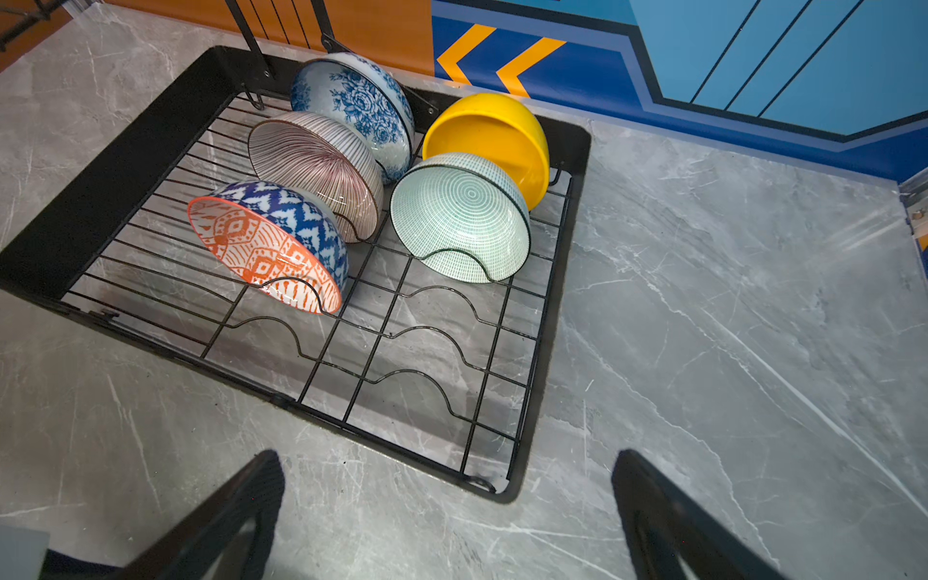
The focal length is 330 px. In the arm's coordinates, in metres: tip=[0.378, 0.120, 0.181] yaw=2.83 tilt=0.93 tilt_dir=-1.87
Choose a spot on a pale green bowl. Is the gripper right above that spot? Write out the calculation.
Pale green bowl: pixel (459, 212)
Spot straight below the gripper: (455, 459)
Offset right in the picture ≈ 0.007 m
Offset up in the picture ≈ 0.187 m
Picture right, in the arm's axes = (cos(yaw), sin(yaw)) = (cos(2.83), sin(2.83)) = (-0.952, 0.307)
Picture up, in the arm's axes = (-sin(yaw), cos(yaw)) = (-0.307, -0.952)
Move = offset right × picture right + offset up × picture up = 0.007 × (-0.952, 0.307) + 0.187 × (-0.307, -0.952) = (-0.064, -0.176) m
New position = tip + move = (0.378, 0.120) + (-0.064, -0.176) = (0.314, -0.056) m
Length of the move = √((-0.064)² + (-0.176)²) = 0.187 m
Lined up (within 0.02 m)? 0.187 ≥ 0.02, so no
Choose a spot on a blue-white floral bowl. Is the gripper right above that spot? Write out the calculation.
Blue-white floral bowl: pixel (343, 87)
Spot straight below the gripper: (455, 459)
Offset right in the picture ≈ -0.104 m
Offset up in the picture ≈ 0.305 m
Picture right, in the arm's axes = (cos(yaw), sin(yaw)) = (cos(2.83), sin(2.83)) = (-0.952, 0.307)
Picture up, in the arm's axes = (-sin(yaw), cos(yaw)) = (-0.307, -0.952)
Move = offset right × picture right + offset up × picture up = -0.104 × (-0.952, 0.307) + 0.305 × (-0.307, -0.952) = (0.005, -0.322) m
New position = tip + move = (0.378, 0.120) + (0.005, -0.322) = (0.383, -0.202) m
Length of the move = √(0.005² + (-0.322)²) = 0.322 m
Lined up (within 0.02 m)? 0.322 ≥ 0.02, so no
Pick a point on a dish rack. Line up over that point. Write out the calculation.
Dish rack: pixel (420, 371)
Spot straight below the gripper: (455, 459)
Offset right in the picture ≈ -0.026 m
Offset up in the picture ≈ 0.057 m
Picture right, in the arm's axes = (cos(yaw), sin(yaw)) = (cos(2.83), sin(2.83)) = (-0.952, 0.307)
Picture up, in the arm's axes = (-sin(yaw), cos(yaw)) = (-0.307, -0.952)
Move = offset right × picture right + offset up × picture up = -0.026 × (-0.952, 0.307) + 0.057 × (-0.307, -0.952) = (0.007, -0.062) m
New position = tip + move = (0.378, 0.120) + (0.007, -0.062) = (0.385, 0.058) m
Length of the move = √(0.007² + (-0.062)²) = 0.062 m
Lined up already (within 0.02 m)? 0.062 ≥ 0.02, so no
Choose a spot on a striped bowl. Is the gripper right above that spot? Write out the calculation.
Striped bowl: pixel (307, 153)
Spot straight below the gripper: (455, 459)
Offset right in the picture ≈ -0.134 m
Offset up in the picture ≈ 0.239 m
Picture right, in the arm's axes = (cos(yaw), sin(yaw)) = (cos(2.83), sin(2.83)) = (-0.952, 0.307)
Picture up, in the arm's axes = (-sin(yaw), cos(yaw)) = (-0.307, -0.952)
Move = offset right × picture right + offset up × picture up = -0.134 × (-0.952, 0.307) + 0.239 × (-0.307, -0.952) = (0.054, -0.269) m
New position = tip + move = (0.378, 0.120) + (0.054, -0.269) = (0.432, -0.149) m
Length of the move = √(0.054² + (-0.269)²) = 0.274 m
Lined up (within 0.02 m)? 0.274 ≥ 0.02, so no
